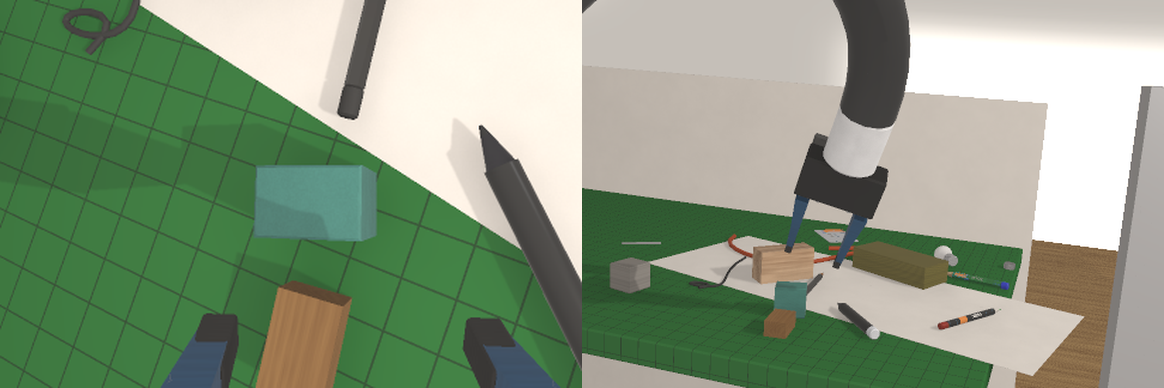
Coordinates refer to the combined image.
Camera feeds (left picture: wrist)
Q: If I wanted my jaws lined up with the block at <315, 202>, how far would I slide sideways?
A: 8 millimetres to the left
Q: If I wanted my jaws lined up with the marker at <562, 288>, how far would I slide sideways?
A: 72 millimetres to the right
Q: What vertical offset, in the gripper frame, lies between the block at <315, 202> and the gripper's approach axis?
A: 9 millimetres up
